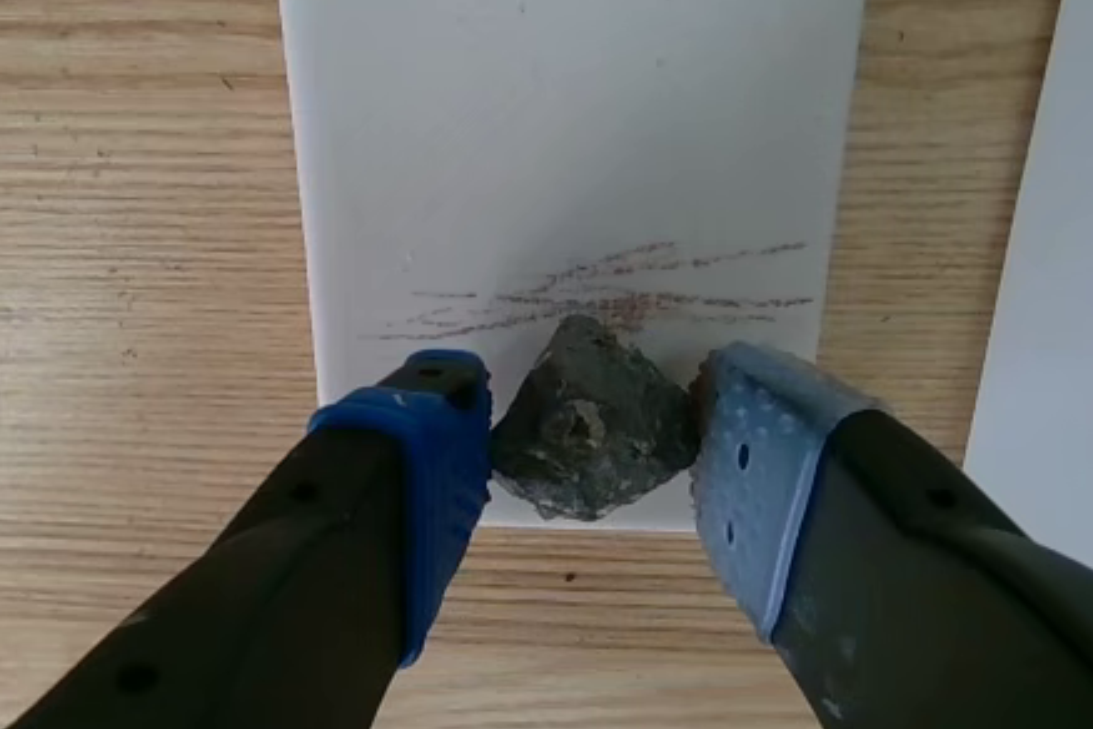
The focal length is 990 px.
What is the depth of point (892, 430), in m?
0.106
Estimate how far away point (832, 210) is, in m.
0.109
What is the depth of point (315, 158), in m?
0.110
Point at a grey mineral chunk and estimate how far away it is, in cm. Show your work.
Position in the image: (600, 430)
Edges: (523, 382), (658, 485)
Apparent size = √((658 − 523)² + (485 − 382)²) = 170 px
Physical size ≈ 2.3 cm
Depth = focal length × physical size ÷ apparent size = 990 × 2.3 ÷ 170 = 13.4 cm
